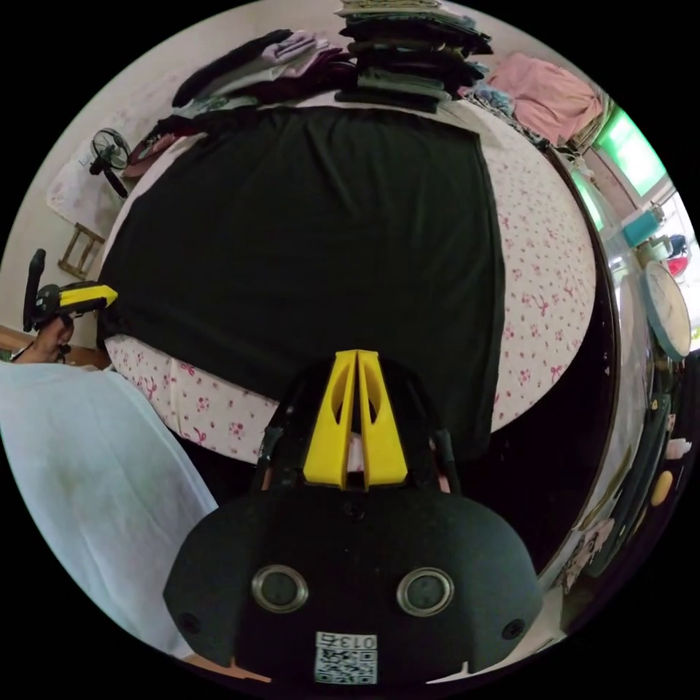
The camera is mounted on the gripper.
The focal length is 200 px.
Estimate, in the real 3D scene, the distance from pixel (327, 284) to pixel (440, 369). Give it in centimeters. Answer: 12.7cm.
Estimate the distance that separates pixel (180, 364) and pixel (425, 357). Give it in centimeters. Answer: 24.9cm.
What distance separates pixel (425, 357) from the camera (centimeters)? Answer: 16.8cm.
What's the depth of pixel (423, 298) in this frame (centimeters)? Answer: 17.5cm.
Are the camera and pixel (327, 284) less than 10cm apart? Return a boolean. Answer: False
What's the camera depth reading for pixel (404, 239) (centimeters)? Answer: 18.4cm.
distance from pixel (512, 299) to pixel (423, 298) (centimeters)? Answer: 11.1cm.
